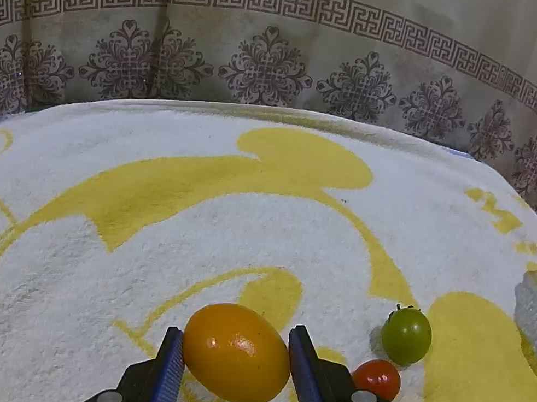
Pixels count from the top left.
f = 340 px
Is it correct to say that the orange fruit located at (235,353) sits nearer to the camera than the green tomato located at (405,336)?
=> yes
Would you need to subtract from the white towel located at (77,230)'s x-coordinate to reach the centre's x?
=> no
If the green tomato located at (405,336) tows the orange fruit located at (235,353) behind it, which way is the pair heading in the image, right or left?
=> right
